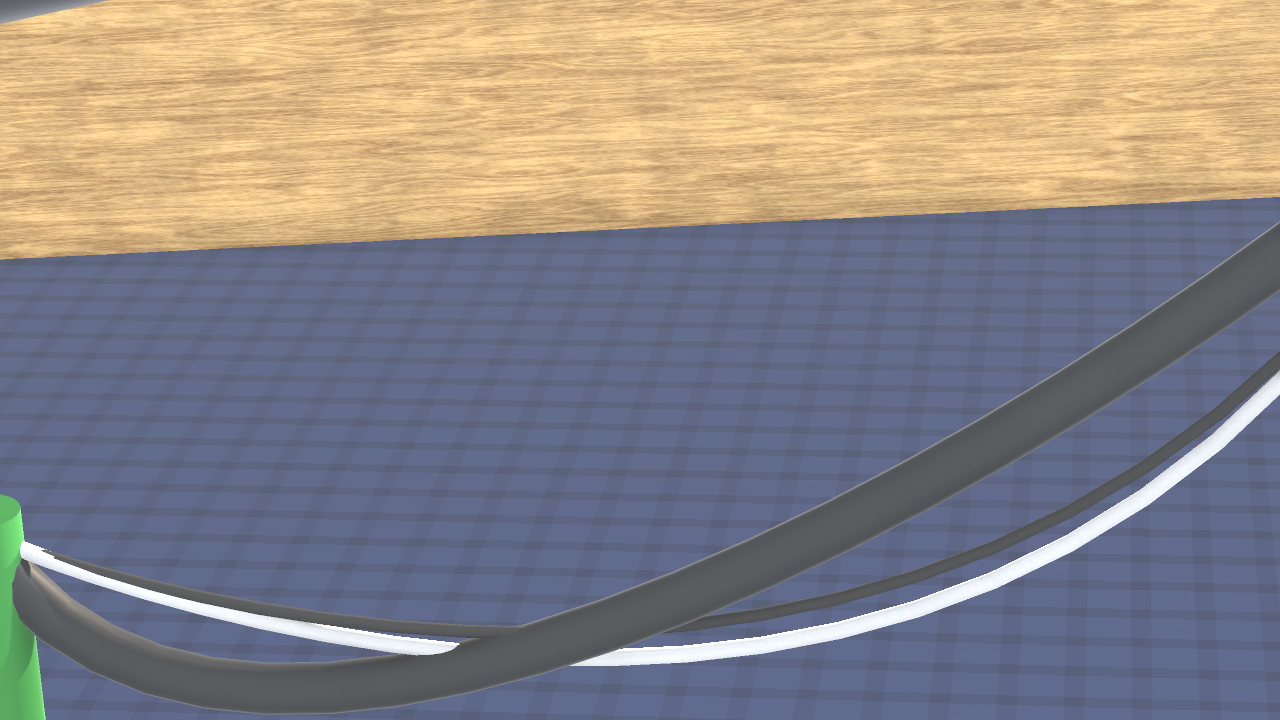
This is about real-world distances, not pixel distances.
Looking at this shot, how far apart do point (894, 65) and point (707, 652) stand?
10.140ft

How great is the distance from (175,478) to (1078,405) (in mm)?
2600

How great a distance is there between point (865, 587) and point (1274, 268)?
121 millimetres

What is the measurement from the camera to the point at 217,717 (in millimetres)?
2823

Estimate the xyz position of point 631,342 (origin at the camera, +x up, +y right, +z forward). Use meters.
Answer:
(0.019, -0.009, 3.571)

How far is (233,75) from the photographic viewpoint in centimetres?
381.3

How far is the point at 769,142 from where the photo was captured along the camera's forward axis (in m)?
3.867

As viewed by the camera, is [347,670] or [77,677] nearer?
[347,670]

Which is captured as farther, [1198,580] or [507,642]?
[1198,580]

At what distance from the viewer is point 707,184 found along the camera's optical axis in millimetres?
3883

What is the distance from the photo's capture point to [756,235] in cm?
386.2

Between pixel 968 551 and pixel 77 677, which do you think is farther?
pixel 77 677

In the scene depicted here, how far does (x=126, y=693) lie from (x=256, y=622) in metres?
2.116

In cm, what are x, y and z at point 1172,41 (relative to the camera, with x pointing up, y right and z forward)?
(36.4, 60.8, 383.9)

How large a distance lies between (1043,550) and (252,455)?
260.8cm

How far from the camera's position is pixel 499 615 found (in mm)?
2981

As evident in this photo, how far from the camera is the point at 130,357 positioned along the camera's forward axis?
358.7cm

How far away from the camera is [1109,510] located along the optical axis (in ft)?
2.504

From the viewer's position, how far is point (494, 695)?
2.841 m

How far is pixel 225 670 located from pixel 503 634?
0.223 feet

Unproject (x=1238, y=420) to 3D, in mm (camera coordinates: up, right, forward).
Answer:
(-14, 134, 750)
